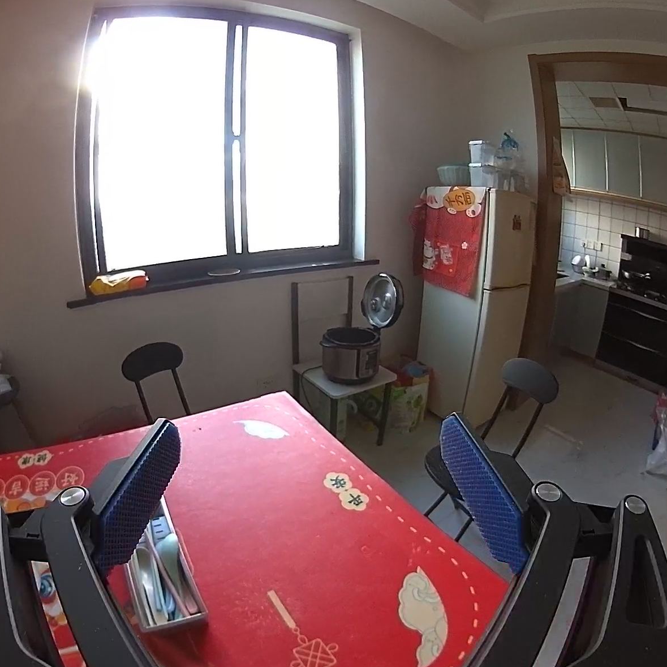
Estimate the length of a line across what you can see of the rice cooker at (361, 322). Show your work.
Physical size: about 58.5 cm
Endpoints: (338, 382), (381, 273)
Size in pixels = sqrt((381 - 338)^2 + (382 - 273)^2) = 117 px
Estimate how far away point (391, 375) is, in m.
1.72
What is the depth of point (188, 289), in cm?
145.6
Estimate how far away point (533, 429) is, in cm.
185.7
